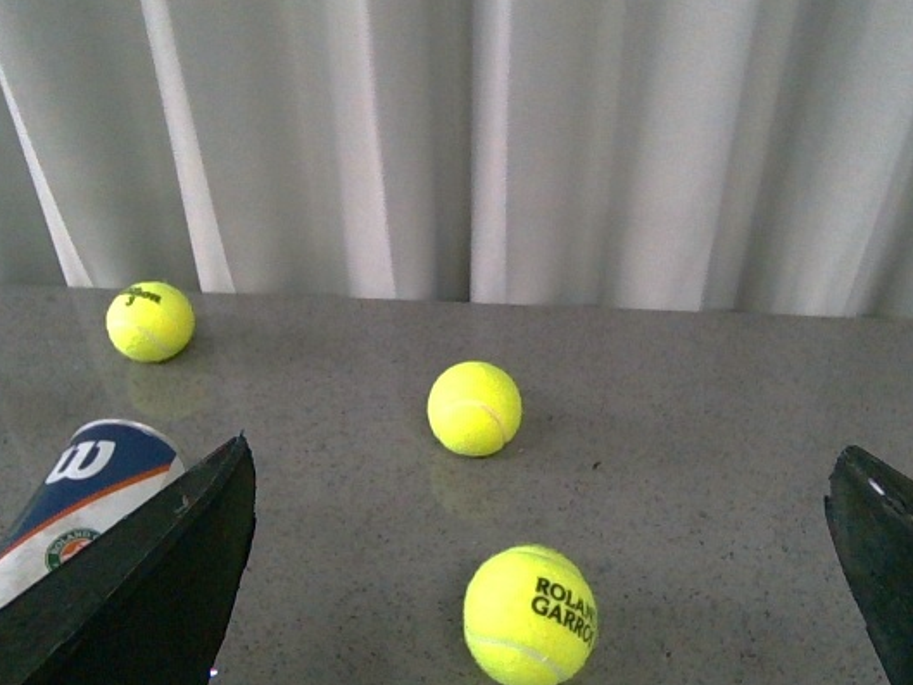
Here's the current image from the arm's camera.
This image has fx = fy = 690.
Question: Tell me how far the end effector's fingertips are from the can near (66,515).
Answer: 13.8 inches

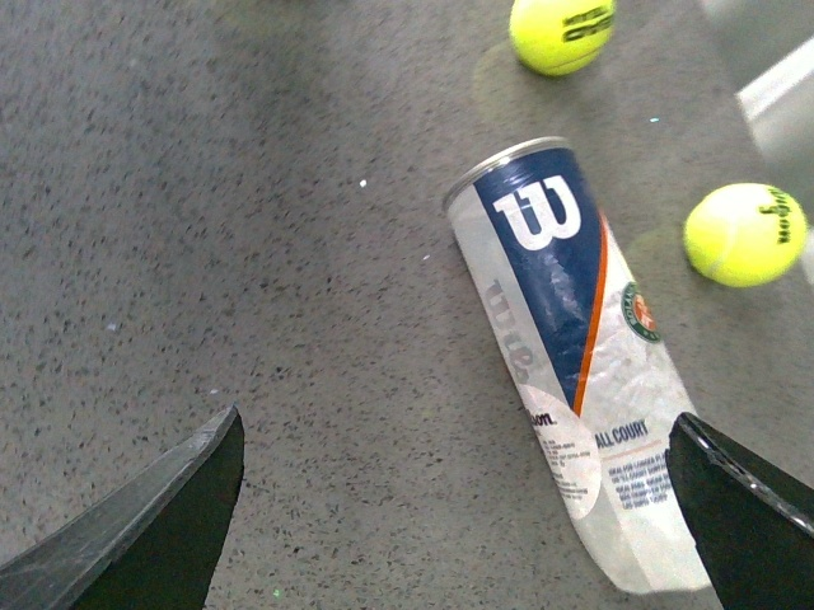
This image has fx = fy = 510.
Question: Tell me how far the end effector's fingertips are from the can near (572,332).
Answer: 5.6 inches

